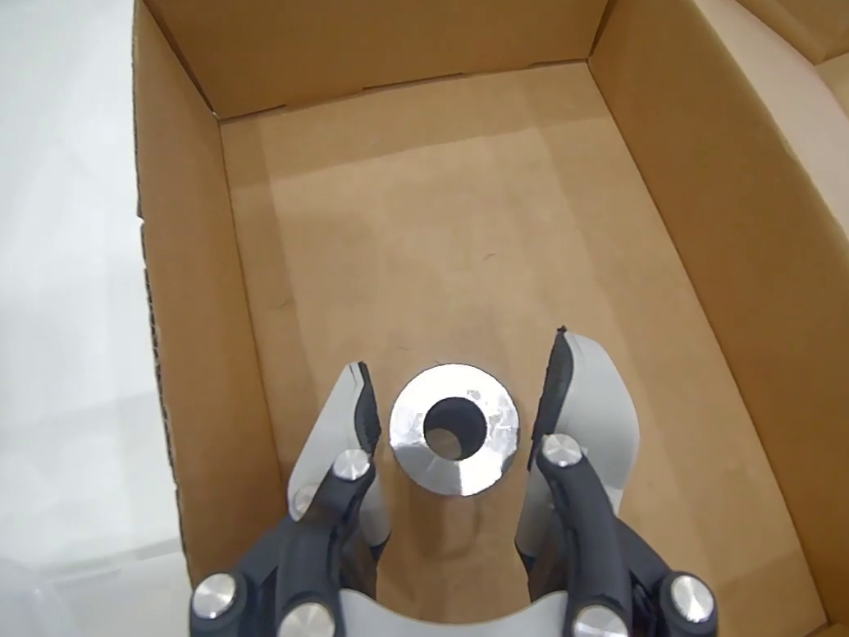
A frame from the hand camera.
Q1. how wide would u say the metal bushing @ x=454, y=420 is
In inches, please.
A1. about 1.4 in

